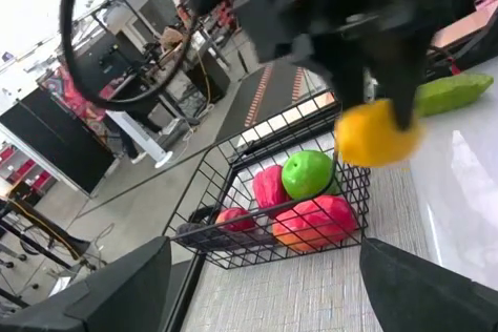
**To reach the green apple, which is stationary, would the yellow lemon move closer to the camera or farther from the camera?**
farther

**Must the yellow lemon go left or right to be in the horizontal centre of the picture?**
left

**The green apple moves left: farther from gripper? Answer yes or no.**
no

